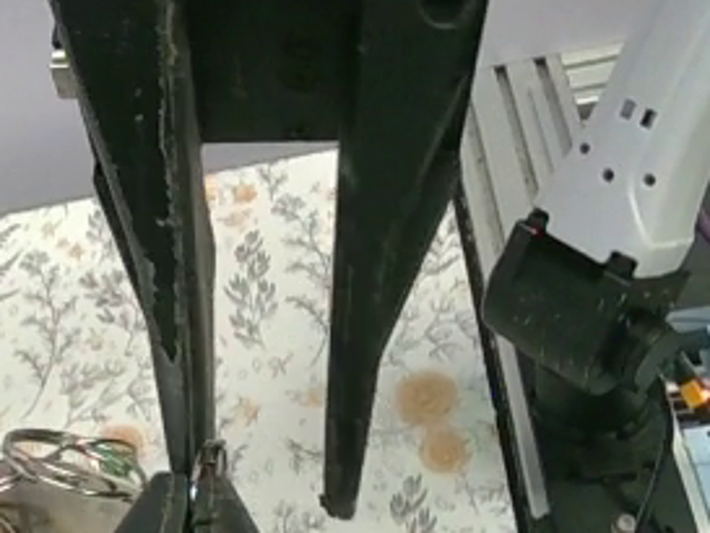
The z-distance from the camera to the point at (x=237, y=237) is 754 mm.
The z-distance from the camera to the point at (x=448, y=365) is 651 mm.
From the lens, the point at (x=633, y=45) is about 479 mm away.
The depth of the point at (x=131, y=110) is 139 mm.
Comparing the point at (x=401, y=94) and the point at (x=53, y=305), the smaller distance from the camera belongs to the point at (x=401, y=94).
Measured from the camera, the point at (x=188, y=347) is 147 mm away.
